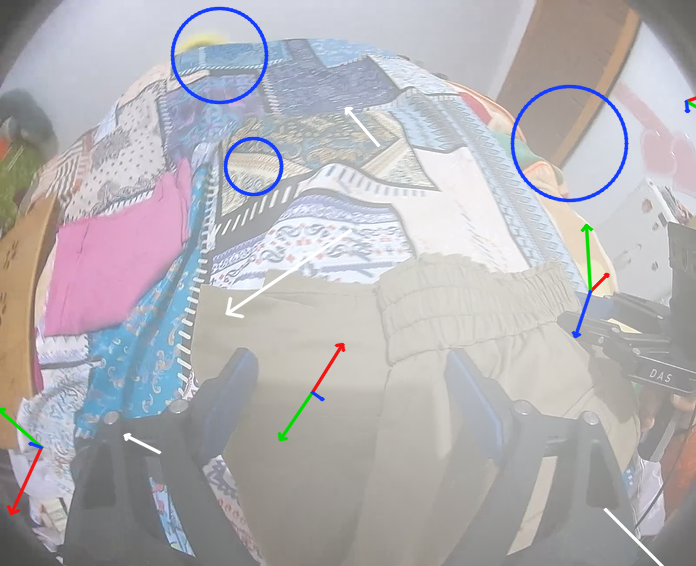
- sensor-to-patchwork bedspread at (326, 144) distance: 214 mm.
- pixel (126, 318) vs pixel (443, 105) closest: Pixel (126, 318).
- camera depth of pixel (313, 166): 195 mm.
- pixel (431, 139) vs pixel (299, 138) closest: Pixel (299, 138).
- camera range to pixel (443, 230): 213 mm.
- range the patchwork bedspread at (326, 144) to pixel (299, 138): 25 mm.
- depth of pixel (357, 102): 354 mm.
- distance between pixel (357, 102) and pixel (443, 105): 139 mm.
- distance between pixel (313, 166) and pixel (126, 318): 217 mm.
